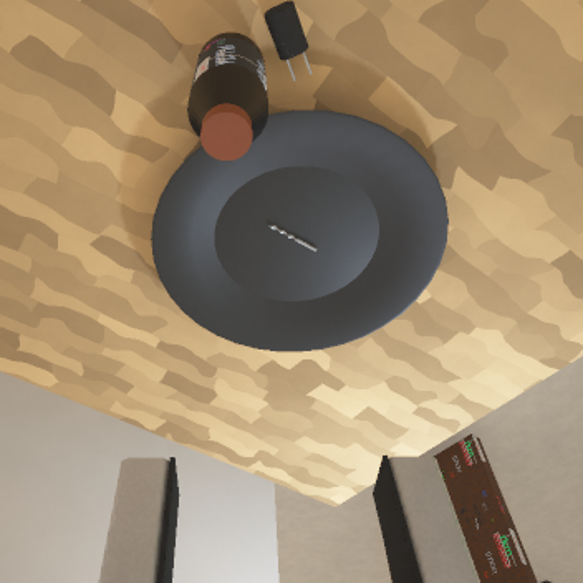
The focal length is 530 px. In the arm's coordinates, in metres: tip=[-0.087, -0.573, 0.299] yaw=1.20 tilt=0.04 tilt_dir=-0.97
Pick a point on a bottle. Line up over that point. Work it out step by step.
Bottle: at (229, 96)
Where the gripper would land: (256, 90)
Offset right in the picture ≈ -0.017 m
Offset up in the picture ≈ 0.001 m
Picture right, in the arm's axes = (cos(yaw), sin(yaw)) = (cos(1.20), sin(1.20)) = (0.362, 0.932)
Picture up, in the arm's axes = (-sin(yaw), cos(yaw)) = (-0.932, 0.362)
Move = offset right · picture right + offset up · picture up = -0.017 · (0.362, 0.932) + 0.001 · (-0.932, 0.362) = (-0.007, -0.015) m
New position = tip + move = (-0.087, -0.573) + (-0.007, -0.015) = (-0.094, -0.588) m
Distance to move = √((-0.007)² + (-0.015)²) = 0.017 m
Lined up before moving (within 0.02 m)? 0.017 < 0.02, so yes
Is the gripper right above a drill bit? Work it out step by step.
Drill bit: at (293, 237)
Where the gripper would land: (256, 90)
Offset right in the picture ≈ 0.040 m
Offset up in the picture ≈ -0.168 m
Picture right, in the arm's axes = (cos(yaw), sin(yaw)) = (cos(1.20), sin(1.20)) = (0.362, 0.932)
Picture up, in the arm's axes = (-sin(yaw), cos(yaw)) = (-0.932, 0.362)
Move = offset right · picture right + offset up · picture up = 0.040 · (0.362, 0.932) + (-0.168) · (-0.932, 0.362) = (0.171, -0.024) m
New position = tip + move = (-0.087, -0.573) + (0.171, -0.024) = (0.084, -0.597) m
Distance to move = √(0.171² + (-0.024)²) = 0.173 m
Lined up (within 0.02 m)? 0.173 ≥ 0.02, so no
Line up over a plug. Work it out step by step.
Plug: at (287, 32)
Where the gripper would land: (256, 90)
Offset right in the picture ≈ 0.022 m
Offset up in the picture ≈ 0.015 m
Picture right, in the arm's axes = (cos(yaw), sin(yaw)) = (cos(1.20), sin(1.20)) = (0.362, 0.932)
Picture up, in the arm's axes = (-sin(yaw), cos(yaw)) = (-0.932, 0.362)
Move = offset right · picture right + offset up · picture up = 0.022 · (0.362, 0.932) + 0.015 · (-0.932, 0.362) = (-0.006, 0.026) m
New position = tip + move = (-0.087, -0.573) + (-0.006, 0.026) = (-0.093, -0.547) m
Distance to move = √((-0.006)² + 0.026²) = 0.027 m
Lined up before moving (within 0.02 m)? 0.027 ≥ 0.02, so no
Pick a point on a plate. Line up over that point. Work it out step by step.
Plate: at (315, 201)
Where the gripper would land: (256, 90)
Offset right in the picture ≈ 0.057 m
Offset up in the picture ≈ -0.130 m
Picture right, in the arm's axes = (cos(yaw), sin(yaw)) = (cos(1.20), sin(1.20)) = (0.362, 0.932)
Picture up, in the arm's axes = (-sin(yaw), cos(yaw)) = (-0.932, 0.362)
Move = offset right · picture right + offset up · picture up = 0.057 · (0.362, 0.932) + (-0.130) · (-0.932, 0.362) = (0.142, 0.006) m
New position = tip + move = (-0.087, -0.573) + (0.142, 0.006) = (0.055, -0.567) m
Distance to move = √(0.142² + 0.006²) = 0.142 m
Lined up before moving (within 0.02 m)? 0.142 ≥ 0.02, so no
